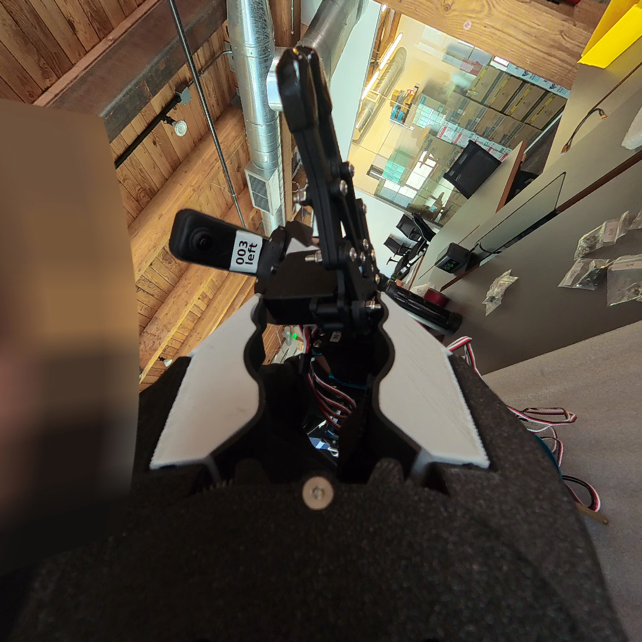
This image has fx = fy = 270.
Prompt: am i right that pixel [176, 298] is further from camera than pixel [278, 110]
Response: yes

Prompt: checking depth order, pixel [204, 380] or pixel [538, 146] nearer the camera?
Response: pixel [204, 380]

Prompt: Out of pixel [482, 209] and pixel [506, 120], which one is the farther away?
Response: pixel [506, 120]

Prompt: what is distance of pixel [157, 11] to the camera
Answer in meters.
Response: approximately 1.79 metres

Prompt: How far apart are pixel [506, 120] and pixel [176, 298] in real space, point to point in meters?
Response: approximately 4.87 metres

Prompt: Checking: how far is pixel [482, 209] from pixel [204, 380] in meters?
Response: approximately 2.21 metres

